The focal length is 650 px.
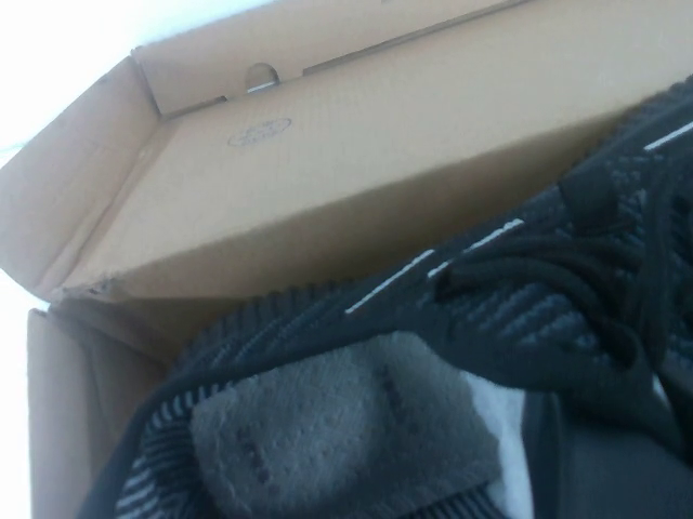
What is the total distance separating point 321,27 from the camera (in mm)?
396

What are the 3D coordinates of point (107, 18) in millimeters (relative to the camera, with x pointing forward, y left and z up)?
(438, 153, 165)

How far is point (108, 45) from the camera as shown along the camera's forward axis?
44.1 cm

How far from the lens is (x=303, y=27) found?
398 mm

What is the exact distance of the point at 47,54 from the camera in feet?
1.468

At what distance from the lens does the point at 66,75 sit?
0.450 m

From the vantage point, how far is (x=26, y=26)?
44.4 cm

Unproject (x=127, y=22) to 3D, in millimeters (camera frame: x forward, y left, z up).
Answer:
(436, 139, 163)

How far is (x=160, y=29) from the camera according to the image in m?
0.435

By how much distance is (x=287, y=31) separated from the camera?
15.73 inches

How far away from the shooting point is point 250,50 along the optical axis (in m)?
0.404

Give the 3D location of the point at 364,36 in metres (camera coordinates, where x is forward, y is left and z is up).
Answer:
(0.390, -0.016, 0.138)
